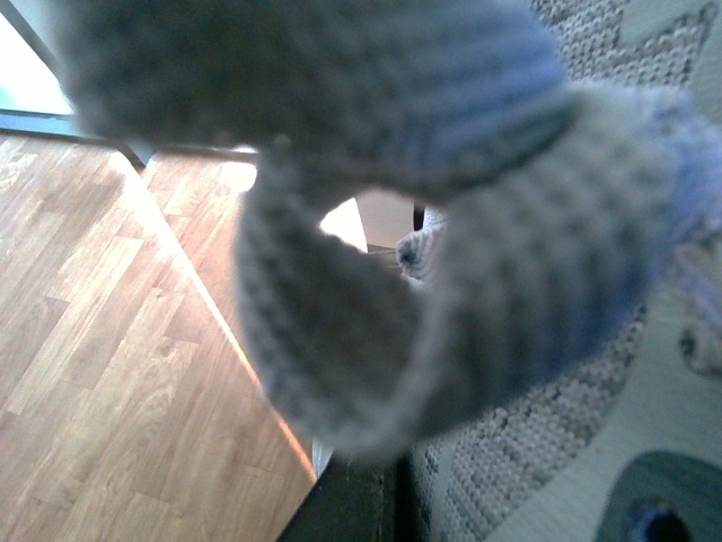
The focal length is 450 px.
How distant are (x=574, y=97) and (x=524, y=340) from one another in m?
0.03

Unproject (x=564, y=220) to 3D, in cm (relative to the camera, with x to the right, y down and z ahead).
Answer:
(2.5, -0.7, 5.5)

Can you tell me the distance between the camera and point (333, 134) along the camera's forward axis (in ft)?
0.19

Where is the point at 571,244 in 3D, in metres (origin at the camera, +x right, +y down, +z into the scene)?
(0.026, -0.004, 0.055)

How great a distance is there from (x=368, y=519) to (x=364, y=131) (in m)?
0.05

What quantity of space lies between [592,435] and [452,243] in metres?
0.03

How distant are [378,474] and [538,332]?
0.03 m

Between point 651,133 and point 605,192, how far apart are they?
0.01 metres

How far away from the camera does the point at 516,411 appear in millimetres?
66

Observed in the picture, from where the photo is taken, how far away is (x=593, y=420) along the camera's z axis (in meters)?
0.06

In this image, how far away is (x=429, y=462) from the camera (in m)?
0.08

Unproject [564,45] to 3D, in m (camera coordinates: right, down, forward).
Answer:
(0.033, -0.038, 0.072)

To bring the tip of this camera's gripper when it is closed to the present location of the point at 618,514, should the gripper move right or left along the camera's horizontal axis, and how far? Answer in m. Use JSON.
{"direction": "right", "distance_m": 0.023}

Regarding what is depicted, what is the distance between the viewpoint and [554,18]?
0.07m

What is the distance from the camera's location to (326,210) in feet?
0.22

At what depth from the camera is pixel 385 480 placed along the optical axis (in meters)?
0.07

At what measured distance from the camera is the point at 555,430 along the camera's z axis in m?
0.06

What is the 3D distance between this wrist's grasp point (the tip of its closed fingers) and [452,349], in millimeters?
45

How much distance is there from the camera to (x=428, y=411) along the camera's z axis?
0.197ft

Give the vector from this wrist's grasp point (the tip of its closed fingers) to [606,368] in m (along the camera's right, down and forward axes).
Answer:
(0.024, -0.009, -0.041)
